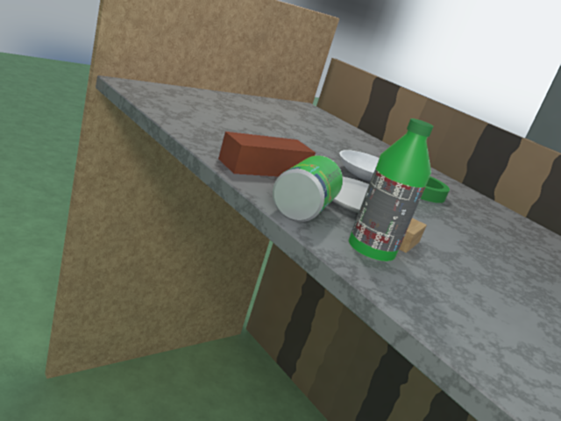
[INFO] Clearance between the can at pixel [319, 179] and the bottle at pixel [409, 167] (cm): 4.5
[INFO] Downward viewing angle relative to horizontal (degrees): 22
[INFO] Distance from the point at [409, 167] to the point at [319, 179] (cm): 12.2
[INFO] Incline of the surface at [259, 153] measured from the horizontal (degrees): 90
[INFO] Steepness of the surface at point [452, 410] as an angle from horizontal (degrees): 90
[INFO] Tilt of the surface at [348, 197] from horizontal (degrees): 1
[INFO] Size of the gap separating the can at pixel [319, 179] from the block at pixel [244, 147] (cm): 6.0
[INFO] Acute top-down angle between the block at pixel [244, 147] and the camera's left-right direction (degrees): 32
